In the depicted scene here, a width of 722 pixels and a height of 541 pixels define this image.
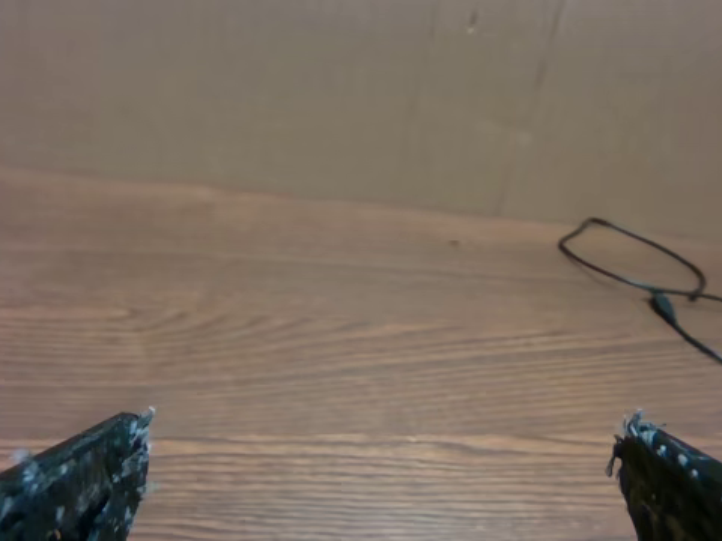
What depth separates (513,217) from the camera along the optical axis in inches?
26.42

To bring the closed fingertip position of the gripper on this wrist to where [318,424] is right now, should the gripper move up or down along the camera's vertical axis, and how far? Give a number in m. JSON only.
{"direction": "down", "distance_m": 0.064}

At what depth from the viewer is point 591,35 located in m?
0.563

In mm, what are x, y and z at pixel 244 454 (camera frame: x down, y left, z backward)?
(107, 67, -287)

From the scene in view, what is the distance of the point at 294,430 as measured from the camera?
0.306 metres

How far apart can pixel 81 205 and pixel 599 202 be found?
649 millimetres

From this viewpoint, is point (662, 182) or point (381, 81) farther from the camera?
point (662, 182)

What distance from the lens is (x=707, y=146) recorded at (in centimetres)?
64.8

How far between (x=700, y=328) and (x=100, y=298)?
56.1cm

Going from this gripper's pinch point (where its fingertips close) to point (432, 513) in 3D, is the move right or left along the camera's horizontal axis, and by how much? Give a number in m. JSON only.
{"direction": "right", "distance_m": 0.035}

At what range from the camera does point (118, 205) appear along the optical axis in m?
0.532

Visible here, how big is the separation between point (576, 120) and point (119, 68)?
0.544 m

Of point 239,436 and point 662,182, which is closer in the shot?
point 239,436

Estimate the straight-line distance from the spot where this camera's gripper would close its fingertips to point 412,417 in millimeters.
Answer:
245

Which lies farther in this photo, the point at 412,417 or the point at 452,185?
the point at 452,185

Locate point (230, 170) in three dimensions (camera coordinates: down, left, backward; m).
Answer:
(-0.121, 0.157, -0.605)

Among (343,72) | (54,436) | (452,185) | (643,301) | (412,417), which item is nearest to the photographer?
(54,436)

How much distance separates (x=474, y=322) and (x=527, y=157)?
0.996 feet

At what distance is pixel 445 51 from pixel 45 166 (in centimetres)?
48.0

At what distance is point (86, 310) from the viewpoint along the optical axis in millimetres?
378

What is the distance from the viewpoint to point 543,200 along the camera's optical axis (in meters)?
0.667

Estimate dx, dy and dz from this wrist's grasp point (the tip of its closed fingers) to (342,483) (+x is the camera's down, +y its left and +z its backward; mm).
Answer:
(88, 15, -184)

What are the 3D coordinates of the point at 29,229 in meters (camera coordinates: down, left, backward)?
(-0.038, 0.304, -0.465)

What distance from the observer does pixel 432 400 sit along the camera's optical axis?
344 millimetres

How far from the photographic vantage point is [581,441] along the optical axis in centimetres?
32.9

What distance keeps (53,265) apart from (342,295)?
9.54 inches

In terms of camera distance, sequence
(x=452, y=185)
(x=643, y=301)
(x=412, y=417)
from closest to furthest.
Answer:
(x=412, y=417), (x=643, y=301), (x=452, y=185)
